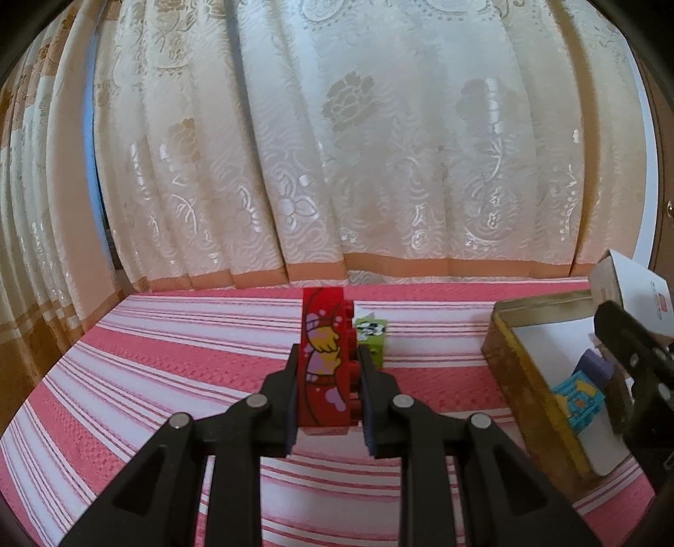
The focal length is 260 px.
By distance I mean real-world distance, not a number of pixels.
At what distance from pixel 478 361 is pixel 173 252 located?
0.484 meters

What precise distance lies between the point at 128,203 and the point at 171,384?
0.344 meters

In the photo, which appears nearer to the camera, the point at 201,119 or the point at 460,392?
the point at 460,392

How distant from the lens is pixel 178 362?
25.7 centimetres

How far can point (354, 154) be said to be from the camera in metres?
0.310

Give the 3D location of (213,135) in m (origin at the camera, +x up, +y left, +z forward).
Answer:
(0.205, 0.156, 0.277)

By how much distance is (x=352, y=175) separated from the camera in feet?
1.074

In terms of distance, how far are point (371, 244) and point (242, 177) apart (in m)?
0.205

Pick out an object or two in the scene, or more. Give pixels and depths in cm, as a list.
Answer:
- red toy brick (322, 358): 9.6 cm
- red-and-white striped cloth (168, 358): 26.5 cm
- green brick (371, 336): 22.7 cm
- cream patterned curtain (337, 147): 31.8 cm

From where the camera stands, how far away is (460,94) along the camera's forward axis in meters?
0.232

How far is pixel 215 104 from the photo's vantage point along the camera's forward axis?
254 millimetres

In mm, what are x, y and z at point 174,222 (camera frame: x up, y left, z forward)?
(109, 258, 364)

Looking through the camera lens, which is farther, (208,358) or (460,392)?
(208,358)

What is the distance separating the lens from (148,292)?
17.77 inches

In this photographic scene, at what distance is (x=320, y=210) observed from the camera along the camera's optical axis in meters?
0.326

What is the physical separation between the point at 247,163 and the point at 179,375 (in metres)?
0.274

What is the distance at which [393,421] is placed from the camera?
0.239 feet

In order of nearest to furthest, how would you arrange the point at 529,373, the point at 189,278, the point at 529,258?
the point at 529,373 < the point at 529,258 < the point at 189,278
